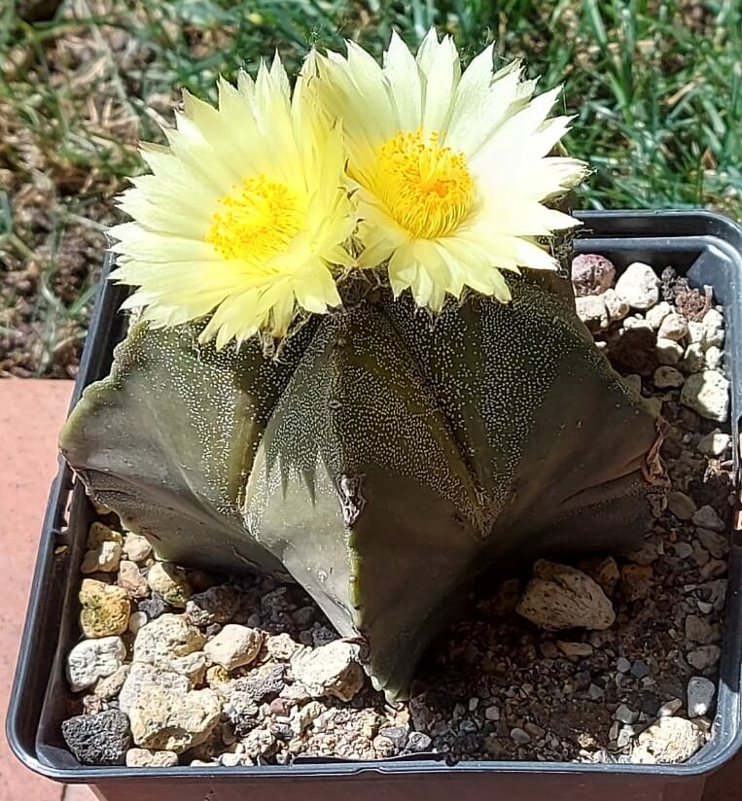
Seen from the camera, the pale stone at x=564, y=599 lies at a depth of 15.2 inches.
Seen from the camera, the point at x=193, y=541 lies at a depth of 15.4 inches.
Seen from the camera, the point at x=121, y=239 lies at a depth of 13.3 inches.
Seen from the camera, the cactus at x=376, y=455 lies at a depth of 13.1 inches.
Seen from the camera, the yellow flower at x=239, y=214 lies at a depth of 12.9 inches.
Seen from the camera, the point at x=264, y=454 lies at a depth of 13.6 inches.
